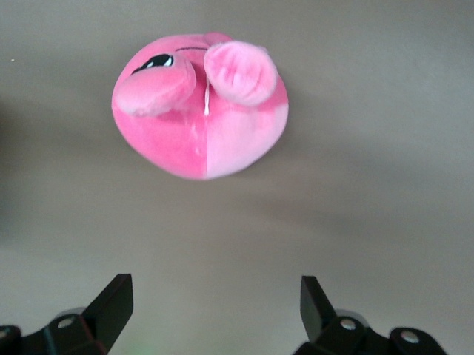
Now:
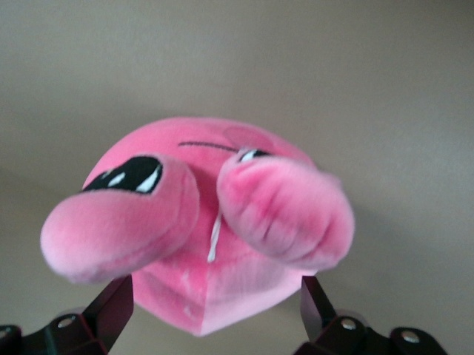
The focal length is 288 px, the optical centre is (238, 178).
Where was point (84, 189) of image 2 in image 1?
[132, 73]
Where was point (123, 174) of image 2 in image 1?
[152, 62]
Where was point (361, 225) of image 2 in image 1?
[312, 108]
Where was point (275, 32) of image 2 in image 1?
out of view
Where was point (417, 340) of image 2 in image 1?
on the gripper
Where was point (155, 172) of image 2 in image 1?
[169, 58]
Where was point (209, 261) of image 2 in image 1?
[205, 115]
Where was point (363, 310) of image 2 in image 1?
[320, 171]
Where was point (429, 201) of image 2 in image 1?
[360, 83]
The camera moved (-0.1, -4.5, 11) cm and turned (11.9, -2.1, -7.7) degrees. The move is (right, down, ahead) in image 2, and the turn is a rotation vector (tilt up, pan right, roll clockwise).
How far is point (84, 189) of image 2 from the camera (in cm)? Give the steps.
In image 1: (132, 73)
Lens distortion: small
Corrected for the turn = (132, 73) rotated by (-11.9, 2.1, 7.7) degrees = (159, 126)
Shift in x = 159 - 84 = 75 px
Pixels from centre = 159 - 238 = -79 px
Depth = (focal length * move right - pixels from centre * move ahead) / shift = (288 * (-0.1) - (-79) * 11) / 75 = (-28.8 - (-869)) / 75 = 840.2 / 75 = 11.2 cm
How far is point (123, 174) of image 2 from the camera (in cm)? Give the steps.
In image 1: (152, 62)
Lens distortion: small
Corrected for the turn = (152, 62) rotated by (-11.9, 2.1, 7.7) degrees = (180, 119)
Shift in x = 180 - 123 = 57 px
Pixels from centre = 180 - 238 = -58 px
Depth = (focal length * move right - pixels from centre * move ahead) / shift = (288 * (-0.1) - (-58) * 11) / 57 = (-28.8 - (-638)) / 57 = 609.2 / 57 = 10.7 cm
